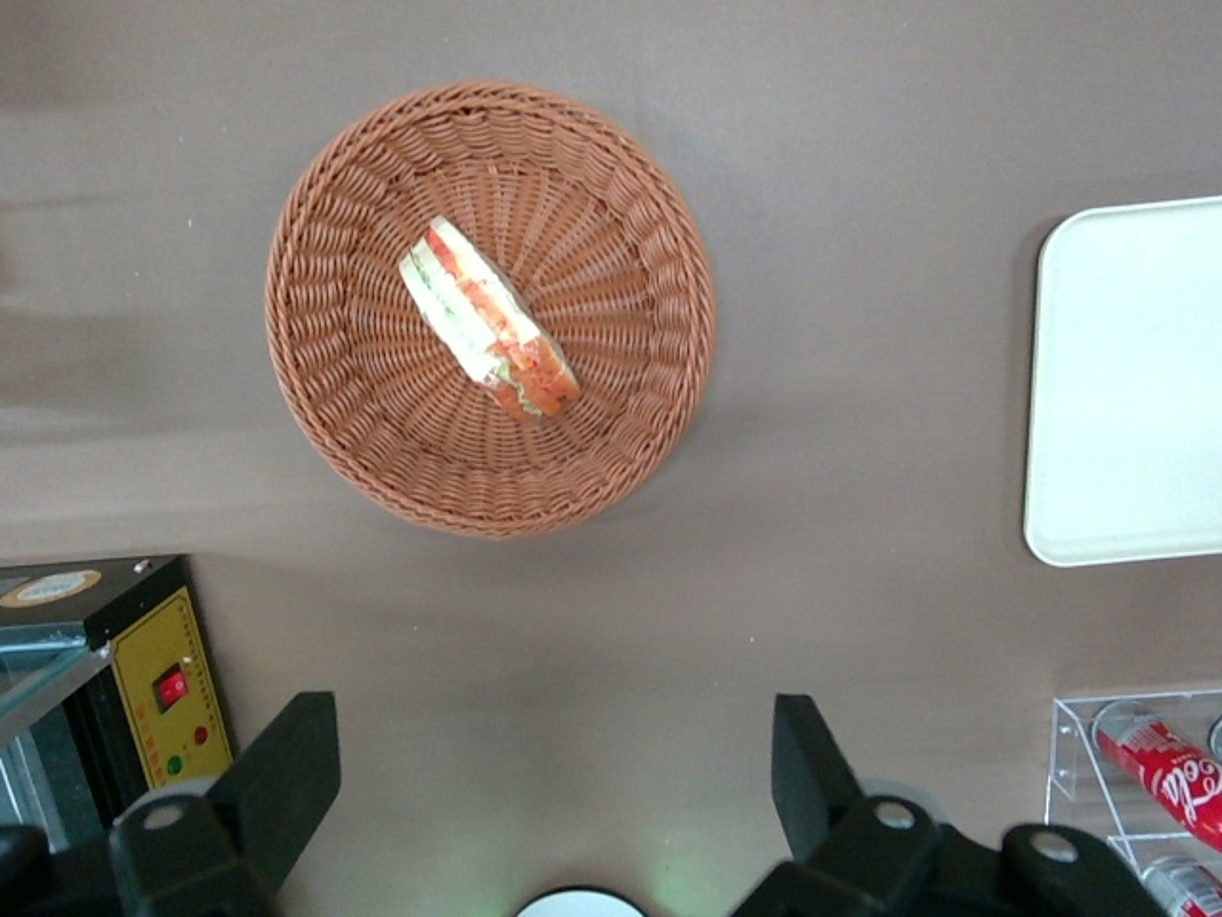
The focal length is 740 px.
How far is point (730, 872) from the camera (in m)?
0.668
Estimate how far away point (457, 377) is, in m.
0.541
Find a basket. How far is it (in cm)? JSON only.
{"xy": [325, 402], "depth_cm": 51.0}
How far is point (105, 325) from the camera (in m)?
0.540
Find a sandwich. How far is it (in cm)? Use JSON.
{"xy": [487, 319], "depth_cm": 42.3}
